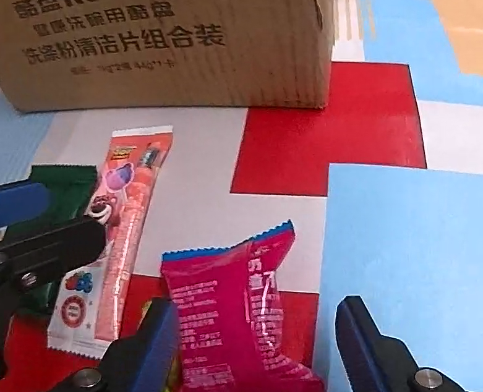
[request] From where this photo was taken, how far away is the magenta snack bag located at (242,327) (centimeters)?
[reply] 11.8
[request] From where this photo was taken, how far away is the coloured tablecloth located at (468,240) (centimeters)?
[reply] 14.8
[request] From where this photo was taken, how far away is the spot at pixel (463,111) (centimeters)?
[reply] 18.8
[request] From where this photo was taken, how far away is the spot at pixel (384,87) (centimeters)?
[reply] 20.8
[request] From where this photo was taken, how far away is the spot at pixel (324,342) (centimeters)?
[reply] 13.8
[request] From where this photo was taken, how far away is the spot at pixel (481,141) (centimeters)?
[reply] 17.5
